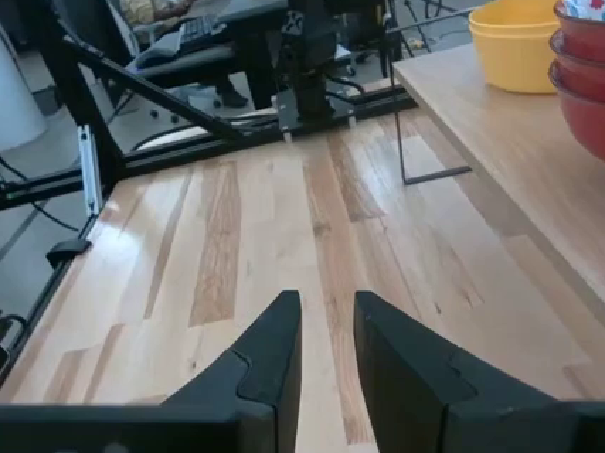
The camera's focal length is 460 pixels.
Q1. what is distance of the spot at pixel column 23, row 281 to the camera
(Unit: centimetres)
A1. It's 218.8 centimetres away.

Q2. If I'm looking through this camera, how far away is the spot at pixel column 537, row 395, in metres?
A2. Somewhere near 0.062 metres.

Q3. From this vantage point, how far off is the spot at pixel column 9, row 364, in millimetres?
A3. About 438 millimetres.

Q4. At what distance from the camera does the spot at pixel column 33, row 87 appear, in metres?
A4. The camera is 3.661 metres from the spot at pixel column 33, row 87.

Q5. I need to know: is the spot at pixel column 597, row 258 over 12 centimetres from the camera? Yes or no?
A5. yes

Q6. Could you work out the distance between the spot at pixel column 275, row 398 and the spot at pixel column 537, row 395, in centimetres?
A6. I get 3.5 centimetres.

